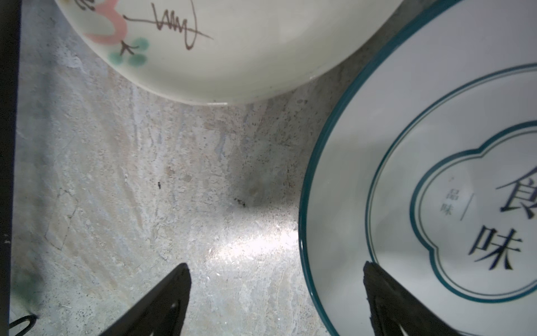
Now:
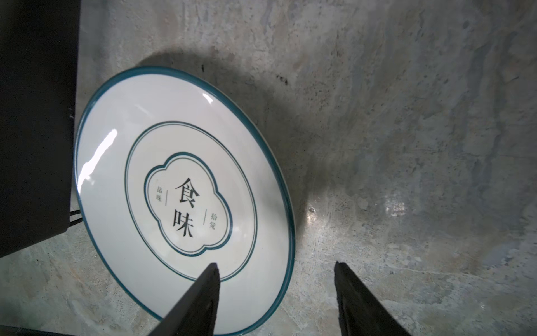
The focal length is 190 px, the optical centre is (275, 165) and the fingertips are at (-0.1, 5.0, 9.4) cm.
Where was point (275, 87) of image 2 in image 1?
[234, 208]
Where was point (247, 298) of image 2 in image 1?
out of view
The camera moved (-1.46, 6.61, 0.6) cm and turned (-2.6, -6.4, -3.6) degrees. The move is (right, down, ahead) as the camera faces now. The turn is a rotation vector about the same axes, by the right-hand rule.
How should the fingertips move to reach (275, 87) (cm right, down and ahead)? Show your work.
In image 1: (234, 208)
Lens distortion: small
Without the rotation = (234, 208) rotated by (2.6, 6.4, 3.6) degrees = (254, 196)
Disparity in y = 196 − 87 = 109 px
Pixels from centre = 196 − 165 = 31 px
Depth = (focal length × move down − pixels from centre × move ahead) ÷ disparity = (190 × 6.61 − 31 × 0.6) ÷ 109 = (1255.9 − 18.6) ÷ 109 = 1237.3 ÷ 109 = 11.4 cm
Right of the camera ≈ 0.0 cm
Down from the camera ≈ -4.4 cm
From the fingertips = (right, down, depth) − fingertips = (0.0, -4.4, 11.4) − (-0.1, 5.0, 9.4) = (0.1, -9.4, 2.0) cm
If I closed now, would that point be between the fingertips? no
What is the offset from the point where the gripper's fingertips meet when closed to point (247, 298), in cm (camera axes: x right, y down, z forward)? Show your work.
In image 1: out of view, so can't triangulate
Estimated depth ≈ 14.7 cm
Right of the camera ≈ -2.2 cm
Down from the camera ≈ 9.7 cm
From the fingertips = (right, down, depth) − fingertips = (-2.2, 9.7, 14.7) − (-0.1, 5.0, 9.4) = (-2.1, 4.7, 5.3) cm
If I closed now, would that point be between the fingertips? no
